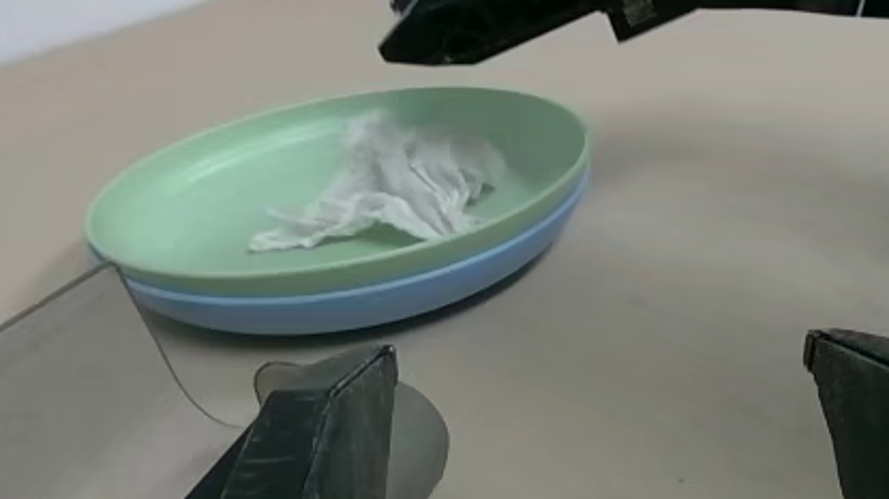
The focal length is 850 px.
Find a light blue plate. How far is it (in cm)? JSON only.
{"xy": [412, 296], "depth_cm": 27.2}
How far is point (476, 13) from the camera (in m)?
0.27
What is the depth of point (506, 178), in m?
0.35
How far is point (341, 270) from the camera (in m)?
0.26
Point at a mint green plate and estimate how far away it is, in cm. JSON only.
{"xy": [178, 217], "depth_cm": 34.9}
